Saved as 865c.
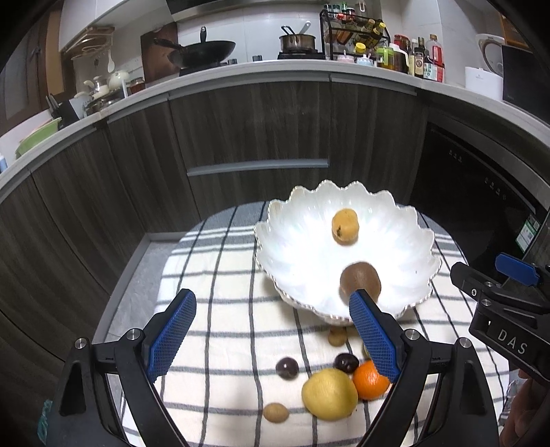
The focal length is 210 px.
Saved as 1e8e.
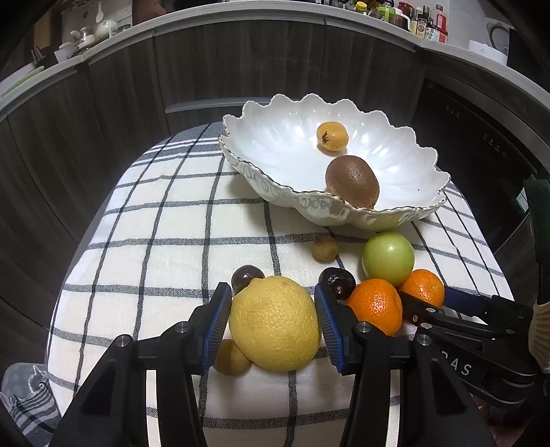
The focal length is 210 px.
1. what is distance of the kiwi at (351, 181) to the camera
0.189 metres
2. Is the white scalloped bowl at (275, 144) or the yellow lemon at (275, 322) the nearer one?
the yellow lemon
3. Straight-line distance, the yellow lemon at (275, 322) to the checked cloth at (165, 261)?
0.130 metres
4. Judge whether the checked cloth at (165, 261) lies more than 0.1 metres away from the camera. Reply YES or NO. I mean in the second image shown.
YES
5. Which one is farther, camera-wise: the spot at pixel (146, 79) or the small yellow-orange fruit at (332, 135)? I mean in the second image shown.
the spot at pixel (146, 79)
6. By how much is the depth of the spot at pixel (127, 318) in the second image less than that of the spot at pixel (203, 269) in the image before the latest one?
0.205 metres
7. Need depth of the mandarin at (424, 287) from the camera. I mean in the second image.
0.133 metres
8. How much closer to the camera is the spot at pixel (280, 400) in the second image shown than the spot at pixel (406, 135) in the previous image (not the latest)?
0.551 metres
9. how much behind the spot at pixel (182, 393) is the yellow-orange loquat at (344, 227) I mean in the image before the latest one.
0.151 metres
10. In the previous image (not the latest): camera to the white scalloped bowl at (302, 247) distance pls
0.358 metres
